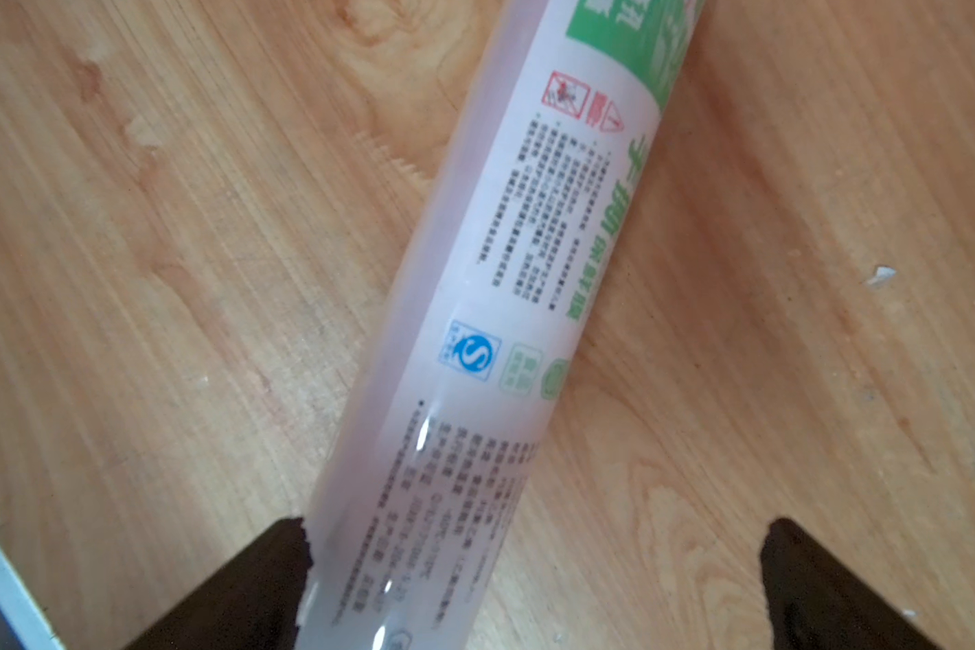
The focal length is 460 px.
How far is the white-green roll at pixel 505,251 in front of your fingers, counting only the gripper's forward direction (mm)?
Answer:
34 millimetres
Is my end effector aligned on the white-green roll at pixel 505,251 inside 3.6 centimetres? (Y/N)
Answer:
N
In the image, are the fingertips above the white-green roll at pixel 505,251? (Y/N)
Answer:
N
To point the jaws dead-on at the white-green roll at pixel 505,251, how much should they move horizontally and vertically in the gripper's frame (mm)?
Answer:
5 millimetres left; 46 millimetres up
